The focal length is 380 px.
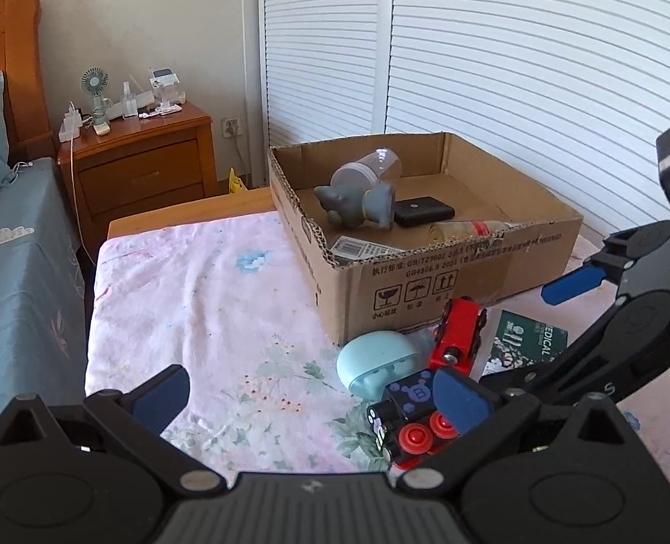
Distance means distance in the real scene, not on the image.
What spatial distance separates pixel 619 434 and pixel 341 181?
0.36m

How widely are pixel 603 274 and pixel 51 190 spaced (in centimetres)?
106.7

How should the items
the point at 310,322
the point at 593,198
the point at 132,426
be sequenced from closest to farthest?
the point at 132,426, the point at 310,322, the point at 593,198

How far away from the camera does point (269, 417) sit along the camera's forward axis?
228 millimetres

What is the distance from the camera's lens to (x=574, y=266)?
36.3 cm

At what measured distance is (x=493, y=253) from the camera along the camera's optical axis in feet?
0.90

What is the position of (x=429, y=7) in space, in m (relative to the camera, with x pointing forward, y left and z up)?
(0.612, -0.198, 0.530)

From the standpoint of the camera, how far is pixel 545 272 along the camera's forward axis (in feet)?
1.04

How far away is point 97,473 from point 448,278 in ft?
0.83

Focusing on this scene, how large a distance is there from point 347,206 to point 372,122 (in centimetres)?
63.5

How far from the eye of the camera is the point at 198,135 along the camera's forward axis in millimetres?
1025

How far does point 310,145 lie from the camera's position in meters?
0.43

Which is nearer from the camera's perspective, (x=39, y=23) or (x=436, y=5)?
(x=436, y=5)

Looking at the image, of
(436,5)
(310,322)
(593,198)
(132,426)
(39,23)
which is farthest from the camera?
(39,23)

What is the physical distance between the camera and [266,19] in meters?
1.20

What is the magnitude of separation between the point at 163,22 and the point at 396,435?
1.48m

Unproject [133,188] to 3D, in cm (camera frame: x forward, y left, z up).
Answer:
(99.7, 59.4, 25.3)

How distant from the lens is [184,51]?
1174mm

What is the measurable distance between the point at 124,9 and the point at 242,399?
1404 mm

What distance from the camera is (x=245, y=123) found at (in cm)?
149.8

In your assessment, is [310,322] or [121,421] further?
[310,322]

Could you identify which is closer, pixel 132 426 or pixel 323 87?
pixel 132 426

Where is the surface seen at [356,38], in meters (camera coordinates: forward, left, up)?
(0.844, -0.063, 0.600)
